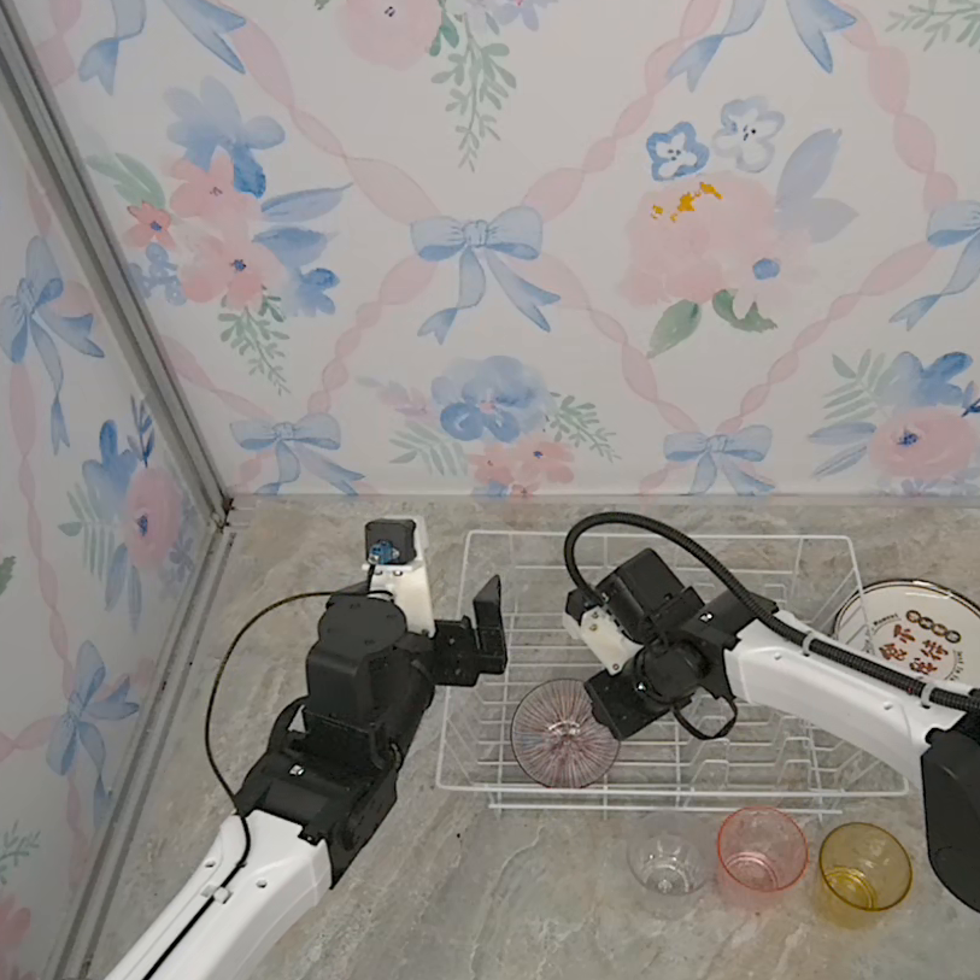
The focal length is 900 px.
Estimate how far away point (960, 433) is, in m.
1.18
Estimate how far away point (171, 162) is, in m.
0.91
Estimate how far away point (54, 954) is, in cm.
90.3
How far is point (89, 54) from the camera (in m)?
0.83
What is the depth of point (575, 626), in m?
0.88
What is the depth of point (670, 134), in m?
0.90
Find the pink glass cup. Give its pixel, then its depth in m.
(760, 861), 0.906 m
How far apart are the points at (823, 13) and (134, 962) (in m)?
0.91
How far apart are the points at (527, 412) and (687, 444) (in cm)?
21.7
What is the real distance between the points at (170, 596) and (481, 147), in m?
0.68
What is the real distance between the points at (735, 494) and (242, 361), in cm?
66.2
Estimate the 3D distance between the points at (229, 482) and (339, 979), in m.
0.70
